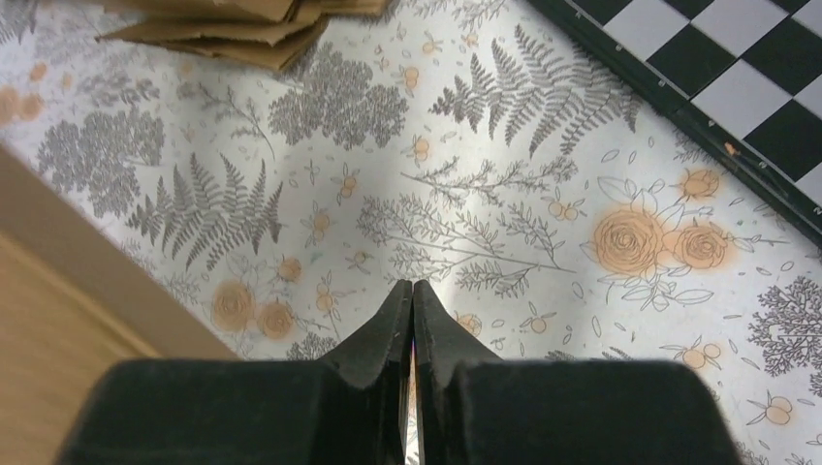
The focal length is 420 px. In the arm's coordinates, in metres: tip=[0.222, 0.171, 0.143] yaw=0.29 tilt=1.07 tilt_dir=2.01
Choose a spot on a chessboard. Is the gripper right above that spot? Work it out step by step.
Chessboard: at (717, 58)
Where the gripper would land: (470, 300)
Offset right in the image ≈ 0.155 m
Offset up in the image ≈ 0.139 m
Image right, in the arm's axes = (cos(yaw), sin(yaw)) = (cos(0.29), sin(0.29)) = (0.958, 0.286)
Image up, in the arm's axes = (-sin(yaw), cos(yaw)) = (-0.286, 0.958)
Move = offset right · image right + offset up · image up = 0.155 · (0.958, 0.286) + 0.139 · (-0.286, 0.958) = (0.109, 0.177) m
New position = tip + move = (0.222, 0.171) + (0.109, 0.177) = (0.331, 0.348) m
Distance to move = √(0.109² + 0.177²) = 0.208 m
Lined up (within 0.02 m)? 0.208 ≥ 0.02, so no
